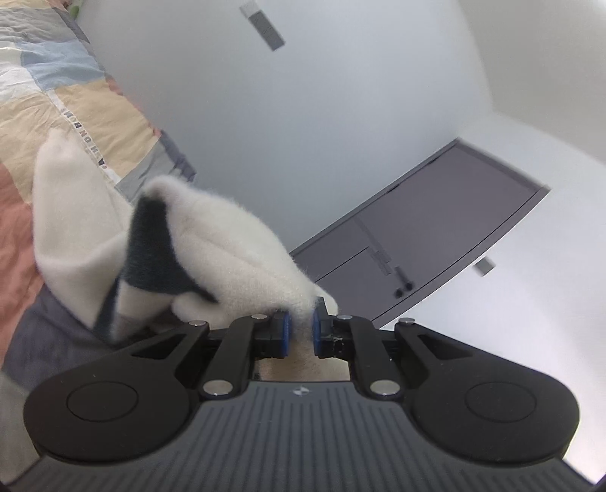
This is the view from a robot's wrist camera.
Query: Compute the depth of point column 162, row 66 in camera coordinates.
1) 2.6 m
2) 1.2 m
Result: 2)
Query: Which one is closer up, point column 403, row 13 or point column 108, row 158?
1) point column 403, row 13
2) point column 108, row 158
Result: 2)
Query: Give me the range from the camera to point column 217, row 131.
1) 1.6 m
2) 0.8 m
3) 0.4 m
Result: 1)
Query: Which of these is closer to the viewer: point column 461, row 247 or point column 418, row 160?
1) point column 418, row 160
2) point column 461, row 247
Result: 2)
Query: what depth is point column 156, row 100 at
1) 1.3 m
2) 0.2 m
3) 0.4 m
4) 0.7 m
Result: 1)
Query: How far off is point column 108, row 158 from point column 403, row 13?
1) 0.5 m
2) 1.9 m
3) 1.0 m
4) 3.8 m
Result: 2)
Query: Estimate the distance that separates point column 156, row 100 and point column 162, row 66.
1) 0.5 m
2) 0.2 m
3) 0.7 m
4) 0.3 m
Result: 2)
